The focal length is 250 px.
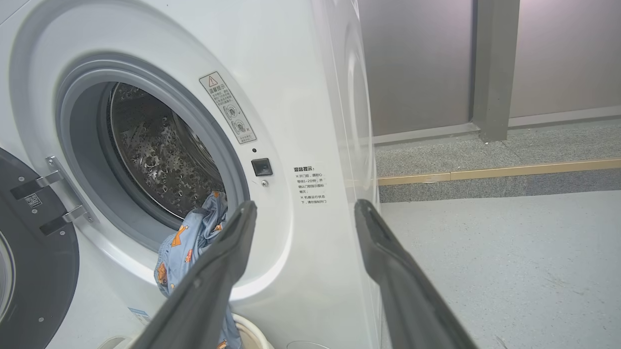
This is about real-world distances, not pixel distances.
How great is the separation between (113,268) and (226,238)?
591mm

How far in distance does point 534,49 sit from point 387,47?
54.1 cm

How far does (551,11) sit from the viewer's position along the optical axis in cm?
82.8

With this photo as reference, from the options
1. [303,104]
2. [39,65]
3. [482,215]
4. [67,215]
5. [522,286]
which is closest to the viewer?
[303,104]

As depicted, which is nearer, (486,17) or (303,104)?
(303,104)

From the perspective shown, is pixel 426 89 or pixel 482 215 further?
pixel 426 89

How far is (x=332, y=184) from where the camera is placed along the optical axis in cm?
26.8

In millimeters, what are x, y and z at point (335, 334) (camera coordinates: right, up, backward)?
(39, -255, -393)

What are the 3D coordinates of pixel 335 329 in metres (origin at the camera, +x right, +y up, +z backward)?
(0.039, -0.243, -0.386)

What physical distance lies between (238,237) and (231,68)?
20.1cm

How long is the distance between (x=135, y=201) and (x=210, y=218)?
0.164 meters

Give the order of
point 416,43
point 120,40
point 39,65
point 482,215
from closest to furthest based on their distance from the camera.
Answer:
point 120,40
point 39,65
point 482,215
point 416,43

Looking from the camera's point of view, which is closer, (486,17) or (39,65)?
(39,65)

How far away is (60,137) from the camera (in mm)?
372

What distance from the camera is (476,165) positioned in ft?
2.914

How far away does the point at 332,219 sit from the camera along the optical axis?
0.289 metres

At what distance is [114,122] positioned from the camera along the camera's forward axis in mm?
440

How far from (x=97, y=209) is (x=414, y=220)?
870 millimetres

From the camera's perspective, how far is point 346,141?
0.282 metres

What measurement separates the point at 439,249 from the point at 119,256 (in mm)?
811

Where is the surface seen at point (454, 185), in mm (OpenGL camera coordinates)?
(521, -41, -898)

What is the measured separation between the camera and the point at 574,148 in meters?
0.830

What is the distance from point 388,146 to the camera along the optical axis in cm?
120.9
